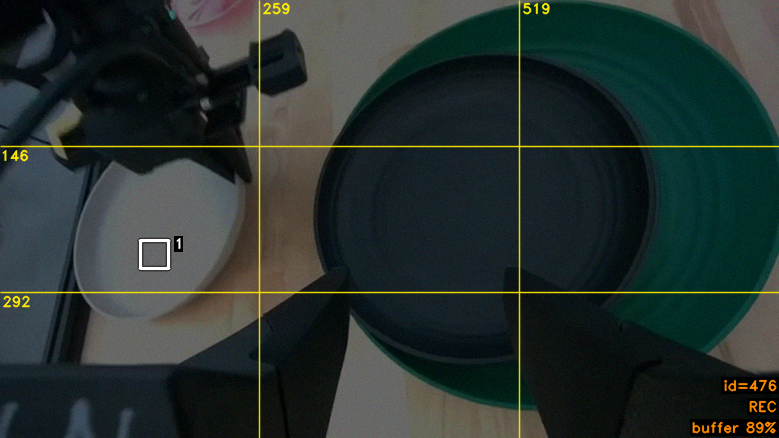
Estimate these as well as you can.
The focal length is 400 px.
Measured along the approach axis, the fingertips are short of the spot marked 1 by 23.1 centimeters.
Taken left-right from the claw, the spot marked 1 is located 23.1 centimeters left.
